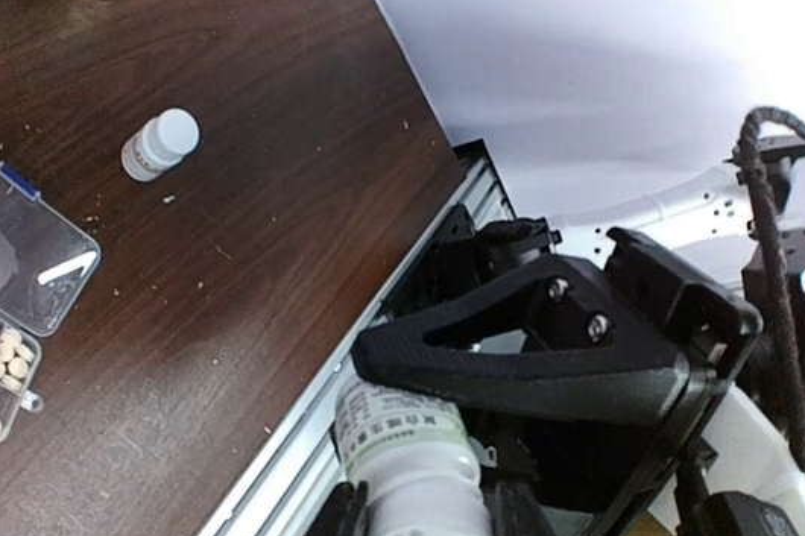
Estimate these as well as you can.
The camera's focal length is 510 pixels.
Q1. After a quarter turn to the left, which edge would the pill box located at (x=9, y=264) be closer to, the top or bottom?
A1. bottom

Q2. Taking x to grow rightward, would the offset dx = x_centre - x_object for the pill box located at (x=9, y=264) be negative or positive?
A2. positive

